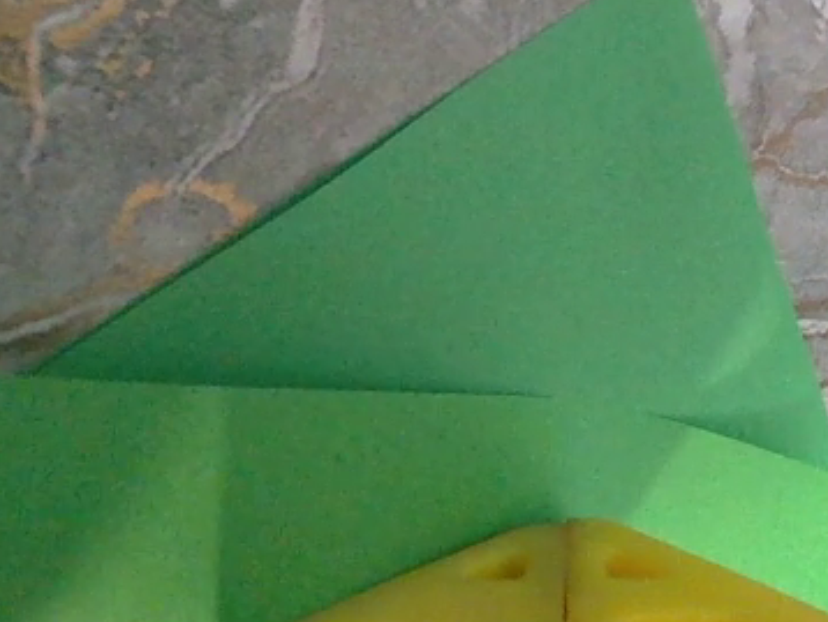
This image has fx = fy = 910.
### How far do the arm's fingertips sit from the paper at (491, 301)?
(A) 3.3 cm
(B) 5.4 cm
(A) 3.3 cm

